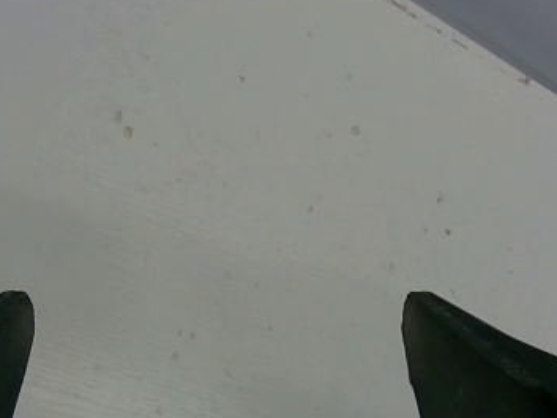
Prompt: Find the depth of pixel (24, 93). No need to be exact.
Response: 14 in

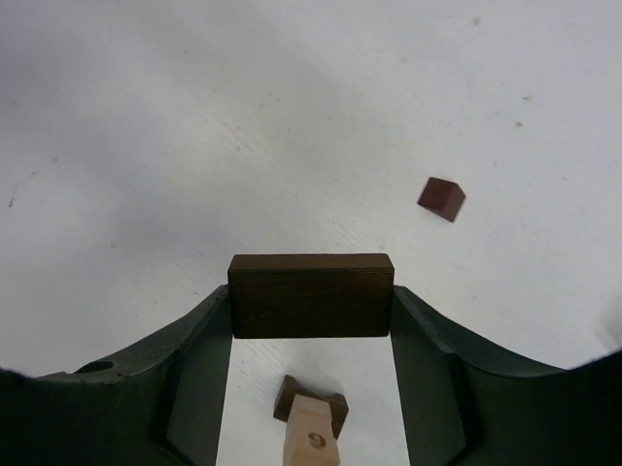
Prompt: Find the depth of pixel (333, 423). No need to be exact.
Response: 13 in

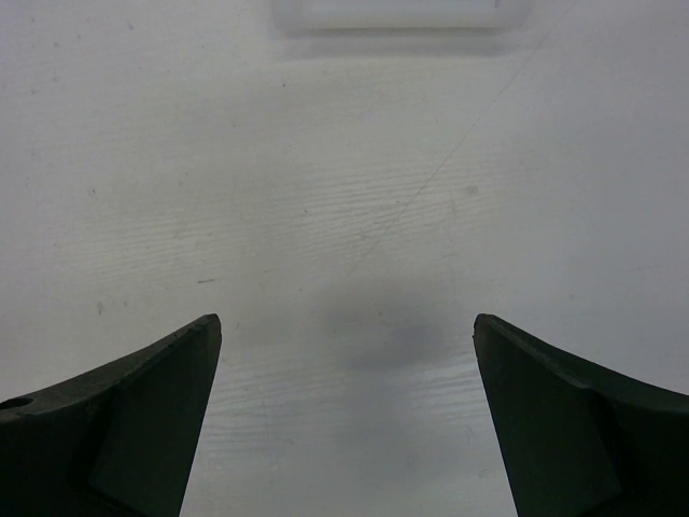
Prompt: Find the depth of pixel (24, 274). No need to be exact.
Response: 9 in

